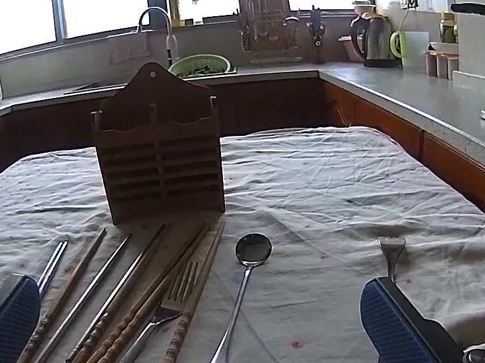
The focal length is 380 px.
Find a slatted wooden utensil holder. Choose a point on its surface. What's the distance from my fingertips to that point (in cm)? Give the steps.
Where the fingertips would meet: at (202, 272), depth: about 12.9 cm
Slatted wooden utensil holder: at (158, 128), depth: about 43.3 cm
Forward = object depth - fingertip depth = 43.3 - 12.9 = 30.4 cm
Right of the fingertips: about -4.7 cm
Down from the fingertips: about -8.0 cm
Distance = sqrt(forward^2 + right^2 + down^2) = sqrt(30.4^2 + (-4.7)^2 + (-8.0)^2) = 31.8 cm
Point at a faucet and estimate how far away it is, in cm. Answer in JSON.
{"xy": [172, 41], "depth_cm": 193.2}
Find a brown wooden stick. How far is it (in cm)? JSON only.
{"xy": [51, 316], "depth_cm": 29.0}
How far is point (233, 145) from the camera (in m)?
0.724
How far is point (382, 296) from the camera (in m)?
0.091
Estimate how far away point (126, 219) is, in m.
0.464
